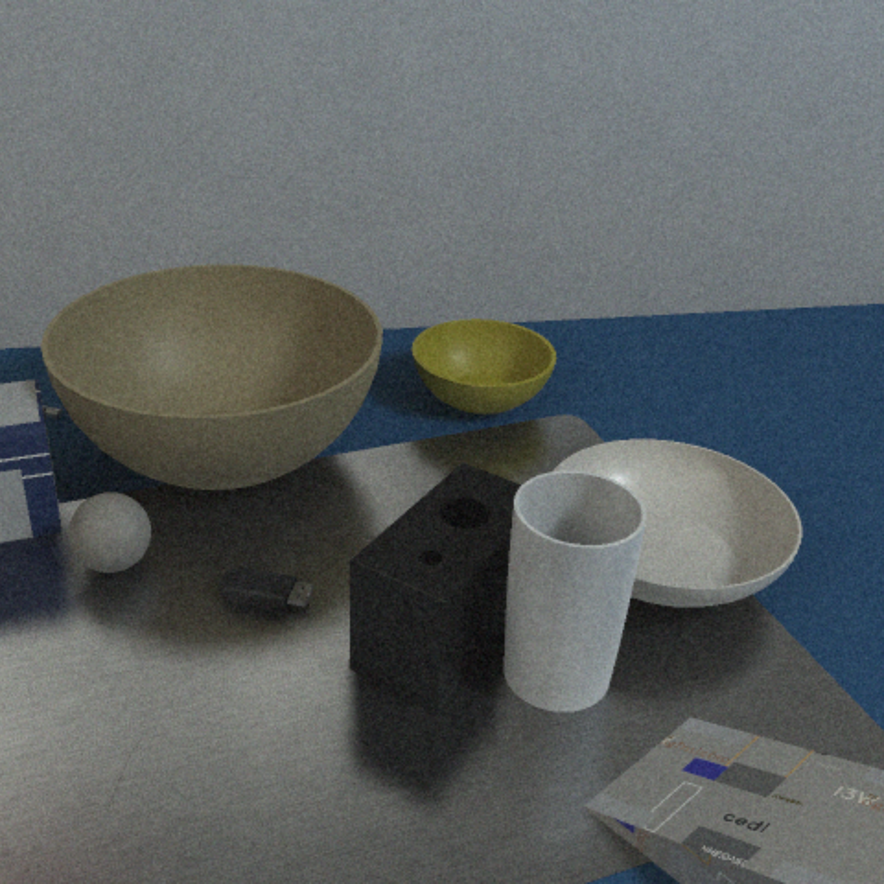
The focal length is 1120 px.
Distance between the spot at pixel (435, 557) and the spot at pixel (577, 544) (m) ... 0.07
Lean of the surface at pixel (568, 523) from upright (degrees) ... 1
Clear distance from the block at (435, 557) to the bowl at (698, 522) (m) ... 0.01
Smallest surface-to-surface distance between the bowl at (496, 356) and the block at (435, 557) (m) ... 0.13
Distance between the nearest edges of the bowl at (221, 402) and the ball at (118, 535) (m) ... 0.02
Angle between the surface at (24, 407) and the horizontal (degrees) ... 0
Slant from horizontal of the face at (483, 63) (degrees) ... 90
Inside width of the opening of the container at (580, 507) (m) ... 0.05
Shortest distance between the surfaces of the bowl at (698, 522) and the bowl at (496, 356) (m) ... 0.08
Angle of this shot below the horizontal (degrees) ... 32
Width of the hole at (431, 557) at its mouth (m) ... 0.01
